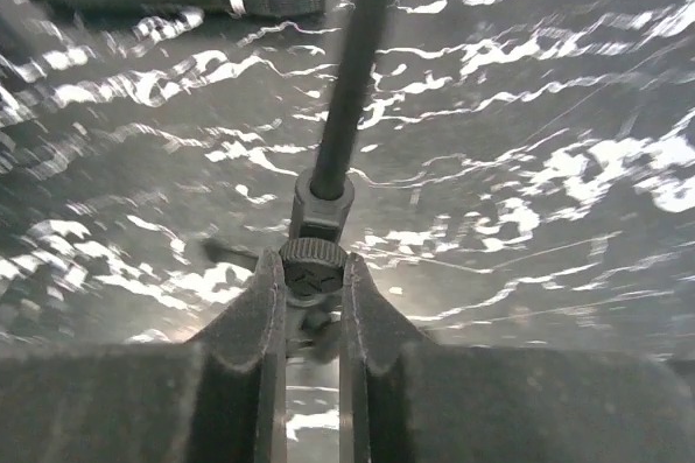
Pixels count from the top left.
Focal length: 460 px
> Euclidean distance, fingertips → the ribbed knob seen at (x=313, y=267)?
1.7cm.
